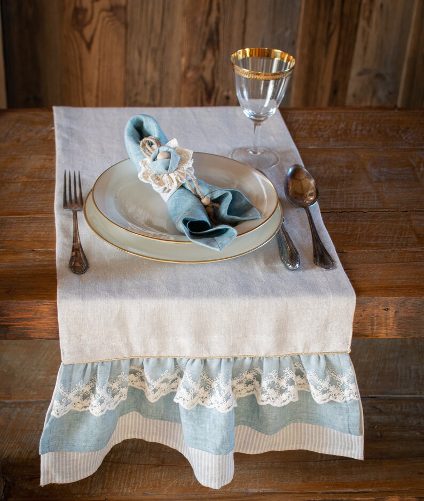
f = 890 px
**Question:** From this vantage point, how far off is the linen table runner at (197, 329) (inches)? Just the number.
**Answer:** 44.2

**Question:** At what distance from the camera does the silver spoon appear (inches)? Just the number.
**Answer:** 49.9

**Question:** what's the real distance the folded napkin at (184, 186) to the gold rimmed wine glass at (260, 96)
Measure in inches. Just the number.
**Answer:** 8.9

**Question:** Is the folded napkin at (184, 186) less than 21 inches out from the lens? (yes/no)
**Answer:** No.

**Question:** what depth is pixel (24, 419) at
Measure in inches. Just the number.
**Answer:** 60.7

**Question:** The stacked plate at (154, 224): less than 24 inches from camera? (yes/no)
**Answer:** No.

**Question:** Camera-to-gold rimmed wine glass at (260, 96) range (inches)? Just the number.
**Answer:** 51.8

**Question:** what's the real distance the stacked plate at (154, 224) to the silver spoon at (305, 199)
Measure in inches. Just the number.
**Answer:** 9.1

